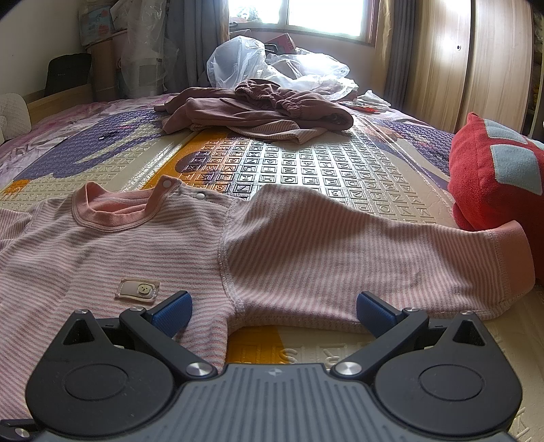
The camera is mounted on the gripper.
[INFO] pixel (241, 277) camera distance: 17.0 centimetres.
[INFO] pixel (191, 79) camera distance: 134.1 centimetres.
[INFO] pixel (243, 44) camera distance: 91.6 centimetres.
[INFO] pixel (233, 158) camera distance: 33.8 centimetres.
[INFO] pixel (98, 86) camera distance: 122.5 centimetres.
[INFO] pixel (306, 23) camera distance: 149.7 centimetres.
